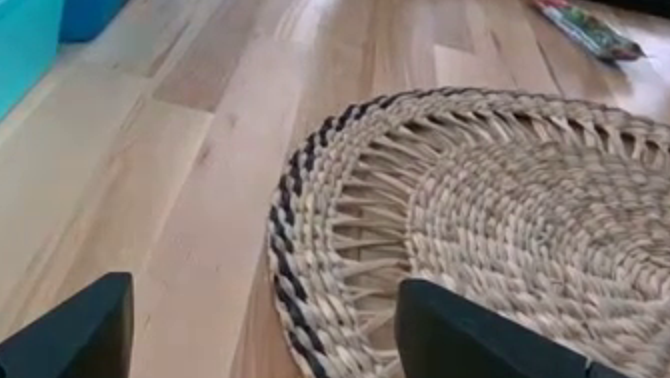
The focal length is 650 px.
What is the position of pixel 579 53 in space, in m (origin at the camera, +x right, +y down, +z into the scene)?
(0.195, -0.111, 0.573)

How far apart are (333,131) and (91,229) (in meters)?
0.15

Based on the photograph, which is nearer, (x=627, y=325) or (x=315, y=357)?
(x=315, y=357)

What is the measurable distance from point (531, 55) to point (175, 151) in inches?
13.03

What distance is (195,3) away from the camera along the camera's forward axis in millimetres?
483

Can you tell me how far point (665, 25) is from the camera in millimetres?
692

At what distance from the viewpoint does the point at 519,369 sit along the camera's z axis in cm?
7.7

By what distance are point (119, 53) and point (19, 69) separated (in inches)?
3.53

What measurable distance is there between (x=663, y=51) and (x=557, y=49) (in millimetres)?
116

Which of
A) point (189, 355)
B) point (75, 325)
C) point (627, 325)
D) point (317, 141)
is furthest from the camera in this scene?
point (317, 141)

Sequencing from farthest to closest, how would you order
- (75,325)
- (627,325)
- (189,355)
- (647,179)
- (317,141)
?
(647,179), (317,141), (627,325), (189,355), (75,325)

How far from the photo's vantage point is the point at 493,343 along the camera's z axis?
0.276 ft

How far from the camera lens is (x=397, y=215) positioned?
323 millimetres

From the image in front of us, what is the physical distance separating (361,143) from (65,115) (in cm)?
16.2

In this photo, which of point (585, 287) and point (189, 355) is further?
point (585, 287)

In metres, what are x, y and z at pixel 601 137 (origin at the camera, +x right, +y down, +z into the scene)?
(0.166, -0.033, 0.447)

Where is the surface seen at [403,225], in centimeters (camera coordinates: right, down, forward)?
(3.1, 1.7, 31.9)

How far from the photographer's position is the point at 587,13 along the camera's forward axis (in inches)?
25.16

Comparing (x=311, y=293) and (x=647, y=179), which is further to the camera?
(x=647, y=179)

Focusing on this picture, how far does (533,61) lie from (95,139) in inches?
14.10

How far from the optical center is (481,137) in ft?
1.34

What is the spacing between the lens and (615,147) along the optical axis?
438 mm

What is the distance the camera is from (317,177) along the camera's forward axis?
33.0 cm
